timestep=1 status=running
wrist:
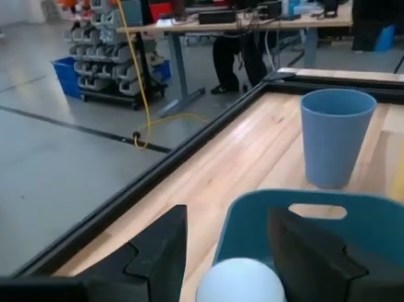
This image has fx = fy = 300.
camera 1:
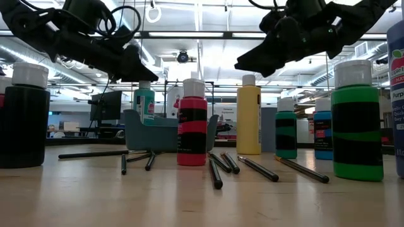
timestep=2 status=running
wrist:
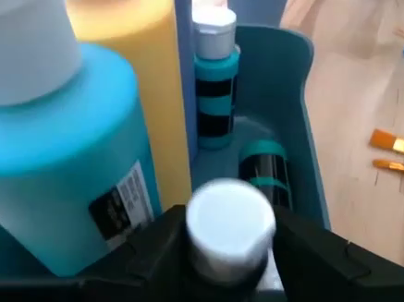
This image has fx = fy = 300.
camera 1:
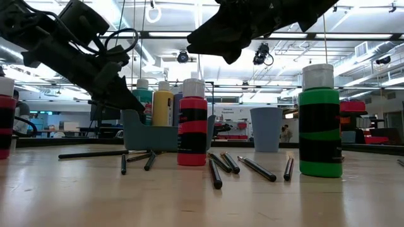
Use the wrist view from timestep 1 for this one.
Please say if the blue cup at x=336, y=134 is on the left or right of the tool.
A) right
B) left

A

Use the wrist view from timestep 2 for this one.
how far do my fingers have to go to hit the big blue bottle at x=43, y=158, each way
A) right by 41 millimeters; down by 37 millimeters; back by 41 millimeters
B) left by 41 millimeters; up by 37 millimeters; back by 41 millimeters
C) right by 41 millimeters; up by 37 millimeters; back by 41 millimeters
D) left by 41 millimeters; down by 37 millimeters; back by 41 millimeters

B

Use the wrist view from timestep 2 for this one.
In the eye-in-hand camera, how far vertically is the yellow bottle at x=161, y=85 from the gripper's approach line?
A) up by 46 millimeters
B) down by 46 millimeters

A

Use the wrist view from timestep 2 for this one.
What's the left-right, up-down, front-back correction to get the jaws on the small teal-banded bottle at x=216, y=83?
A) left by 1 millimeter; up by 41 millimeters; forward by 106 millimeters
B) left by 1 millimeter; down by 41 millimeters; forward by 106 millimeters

A

